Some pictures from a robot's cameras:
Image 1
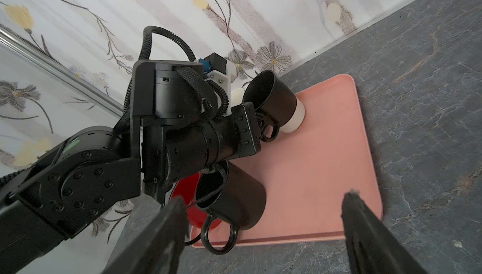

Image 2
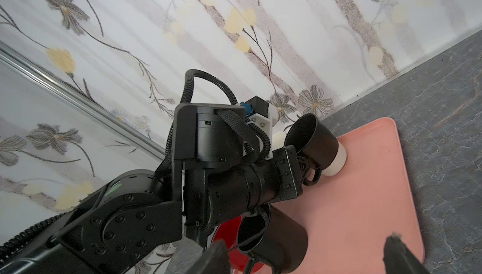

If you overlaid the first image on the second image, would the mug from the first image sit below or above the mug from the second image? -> Above.
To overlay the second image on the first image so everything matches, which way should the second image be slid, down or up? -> Up.
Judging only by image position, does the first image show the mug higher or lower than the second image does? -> Higher.
